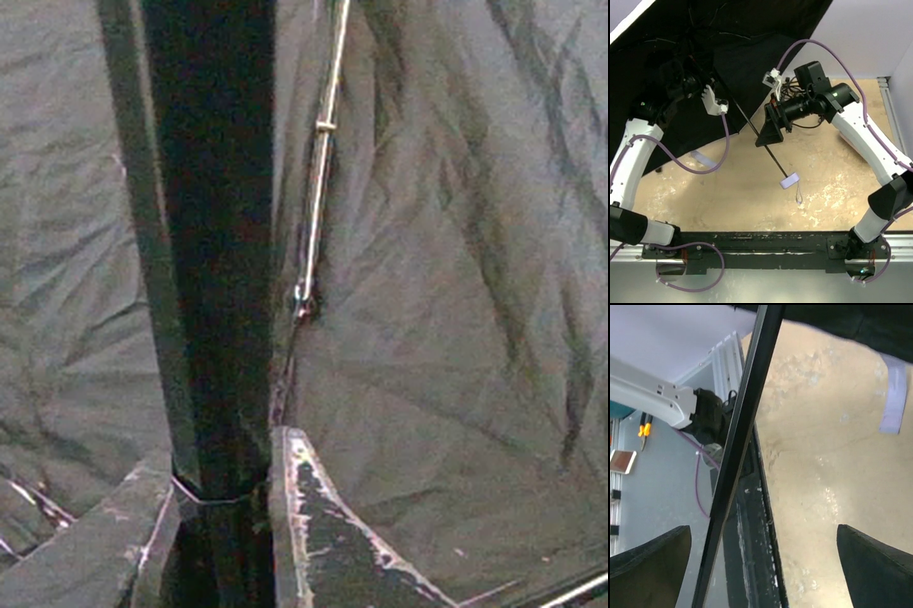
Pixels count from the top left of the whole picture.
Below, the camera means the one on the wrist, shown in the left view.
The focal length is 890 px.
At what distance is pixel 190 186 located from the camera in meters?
0.063

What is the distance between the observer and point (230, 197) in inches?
2.56

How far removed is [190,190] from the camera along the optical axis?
63mm

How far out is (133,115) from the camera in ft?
0.194

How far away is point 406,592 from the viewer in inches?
3.18

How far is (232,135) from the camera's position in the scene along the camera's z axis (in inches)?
2.40

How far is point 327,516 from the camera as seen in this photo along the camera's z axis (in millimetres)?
102

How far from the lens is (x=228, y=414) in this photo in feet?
0.281
